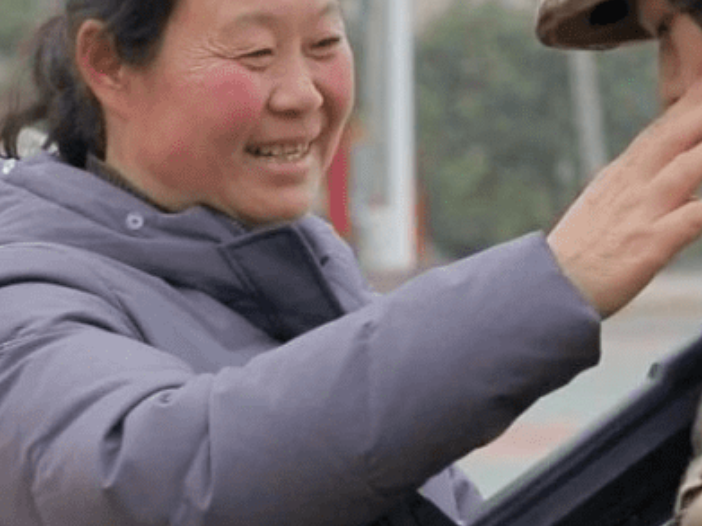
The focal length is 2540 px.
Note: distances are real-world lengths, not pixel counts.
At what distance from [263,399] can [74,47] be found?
0.55 meters

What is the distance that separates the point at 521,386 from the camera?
1.82 meters

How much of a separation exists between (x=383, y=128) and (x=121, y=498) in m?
26.8

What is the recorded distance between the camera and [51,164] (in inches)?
87.8

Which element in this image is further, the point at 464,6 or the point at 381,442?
the point at 464,6

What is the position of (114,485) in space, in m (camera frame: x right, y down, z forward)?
(-0.17, 0.16, 1.84)

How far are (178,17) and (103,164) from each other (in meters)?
0.18

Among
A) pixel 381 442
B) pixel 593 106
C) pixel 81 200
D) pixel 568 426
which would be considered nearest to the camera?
pixel 381 442

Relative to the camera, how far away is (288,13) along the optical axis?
2187mm

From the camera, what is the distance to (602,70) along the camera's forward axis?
31.0 metres

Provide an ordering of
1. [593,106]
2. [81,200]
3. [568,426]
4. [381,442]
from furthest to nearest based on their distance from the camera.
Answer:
[593,106] → [568,426] → [81,200] → [381,442]

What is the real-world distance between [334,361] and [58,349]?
24cm

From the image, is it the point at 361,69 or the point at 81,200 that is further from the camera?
the point at 361,69

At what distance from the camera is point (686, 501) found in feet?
5.69

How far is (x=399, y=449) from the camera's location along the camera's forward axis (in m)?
1.81

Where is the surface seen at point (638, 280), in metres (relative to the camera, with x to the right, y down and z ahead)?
(0.21, 0.01, 1.84)

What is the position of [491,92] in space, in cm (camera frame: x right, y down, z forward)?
(166, -202, 3010)

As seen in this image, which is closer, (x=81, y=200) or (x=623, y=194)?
(x=623, y=194)

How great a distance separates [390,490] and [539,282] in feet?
0.61

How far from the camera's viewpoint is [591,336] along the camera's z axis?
6.02ft

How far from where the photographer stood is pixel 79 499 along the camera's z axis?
187 cm

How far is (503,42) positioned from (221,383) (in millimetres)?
28702

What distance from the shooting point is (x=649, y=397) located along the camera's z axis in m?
1.94
